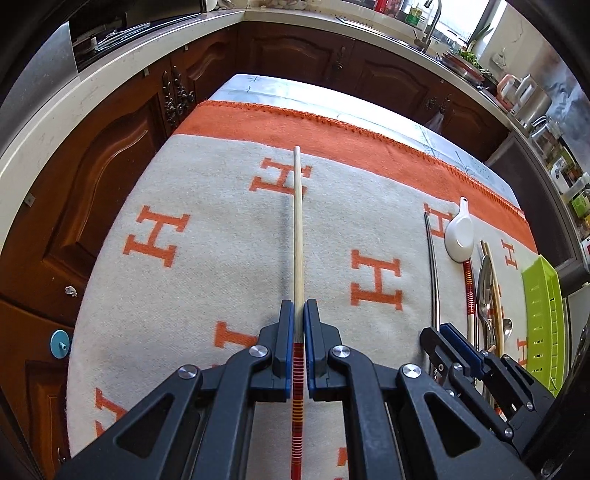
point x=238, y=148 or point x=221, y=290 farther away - point x=238, y=148
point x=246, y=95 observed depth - 26cm
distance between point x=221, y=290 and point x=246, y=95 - 27cm
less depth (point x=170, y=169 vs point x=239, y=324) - point x=239, y=324
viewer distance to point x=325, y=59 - 52cm
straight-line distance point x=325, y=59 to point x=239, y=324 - 76cm
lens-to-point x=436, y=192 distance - 23cm
